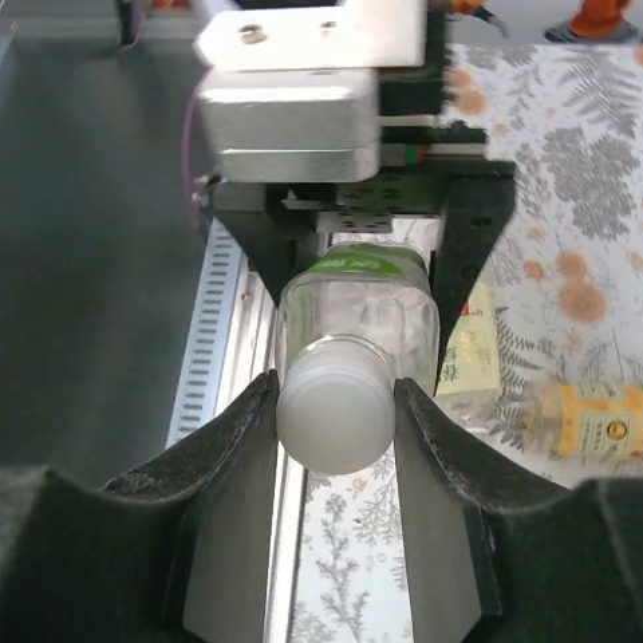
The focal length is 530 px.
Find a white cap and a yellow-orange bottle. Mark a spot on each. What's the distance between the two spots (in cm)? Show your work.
White cap: pixel (336, 407), depth ≈ 14.4 cm
Yellow-orange bottle: pixel (607, 421), depth ≈ 41.2 cm
Offset in the image plane ≈ 21.7 cm
Depth offset = 41.2 - 14.4 = 26.8 cm
Straight-line distance = √(offset in the image plane² + depth offset²) = √(21.7² + 26.8²) = 34.5 cm
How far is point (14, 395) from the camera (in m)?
0.512
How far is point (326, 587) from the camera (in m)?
0.429
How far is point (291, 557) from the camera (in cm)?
44.0
